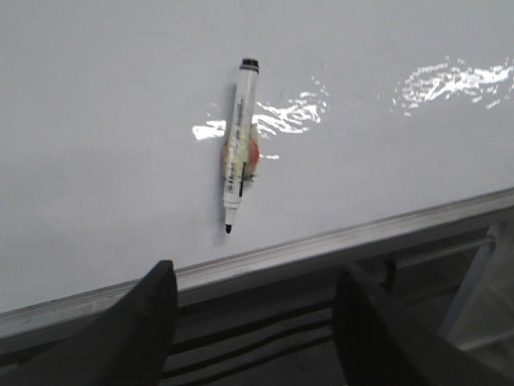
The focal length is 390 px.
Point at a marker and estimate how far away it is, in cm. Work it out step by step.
Position in the image: (238, 145)
Edge pixels: (227, 232), (249, 58)
Apparent span = √((249 − 227)² + (232 − 58)²) = 175 px
Physical span ≈ 13.4 cm
Depth = focal length × physical span ÷ apparent span = 390 × 13.4 ÷ 175 = 29.9 cm
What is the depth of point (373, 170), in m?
0.352
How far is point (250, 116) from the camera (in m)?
0.301
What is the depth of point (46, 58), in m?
0.290
